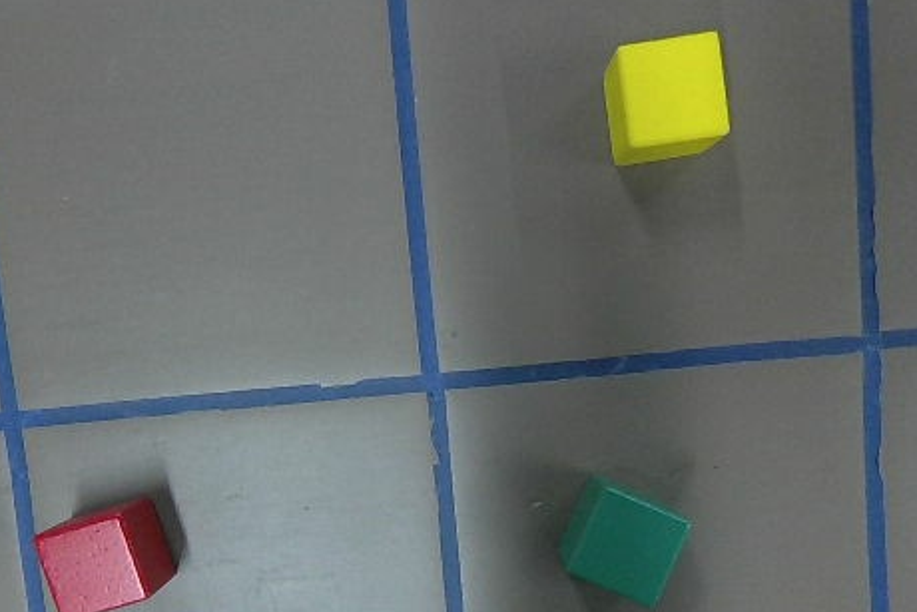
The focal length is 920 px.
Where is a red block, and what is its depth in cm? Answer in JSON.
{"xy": [104, 561], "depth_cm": 47.8}
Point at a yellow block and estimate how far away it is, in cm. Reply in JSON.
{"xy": [662, 86], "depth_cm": 44.7}
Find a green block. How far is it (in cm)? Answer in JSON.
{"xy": [622, 541], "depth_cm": 46.8}
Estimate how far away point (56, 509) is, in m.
0.527
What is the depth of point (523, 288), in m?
0.507
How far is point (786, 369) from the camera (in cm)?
50.9
